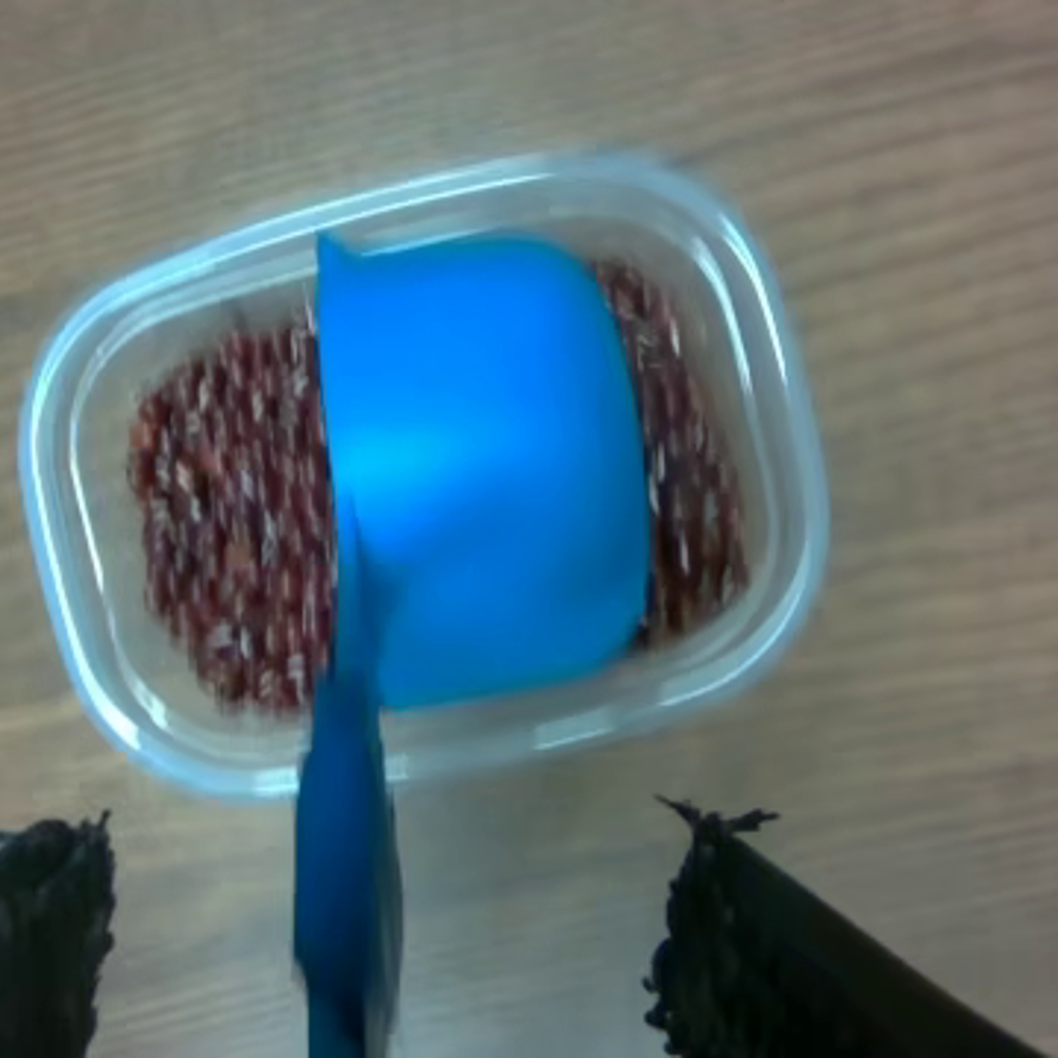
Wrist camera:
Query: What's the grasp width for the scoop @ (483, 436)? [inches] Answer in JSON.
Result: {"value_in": 1.9}
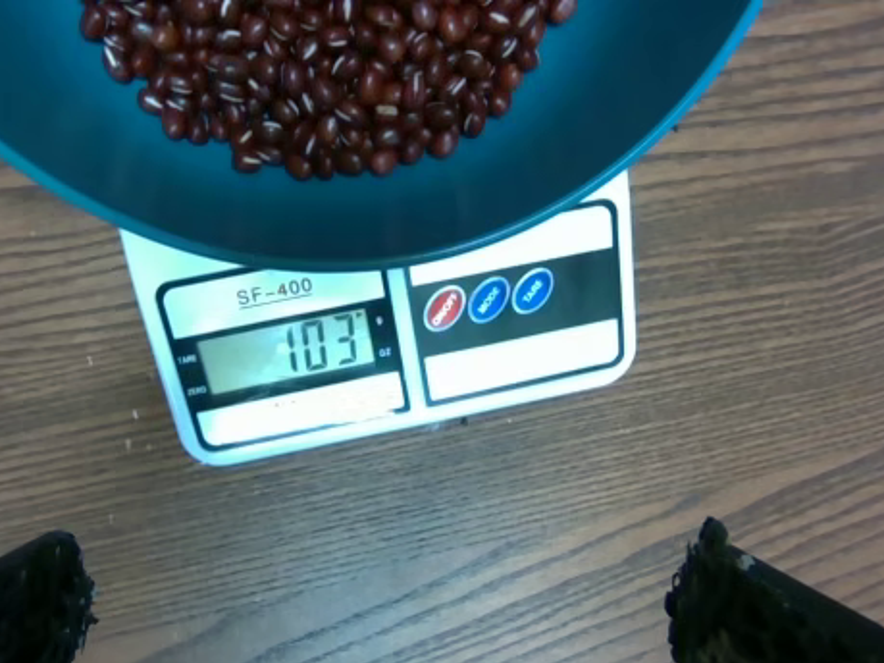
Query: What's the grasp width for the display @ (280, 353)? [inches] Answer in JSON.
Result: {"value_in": 0.7}
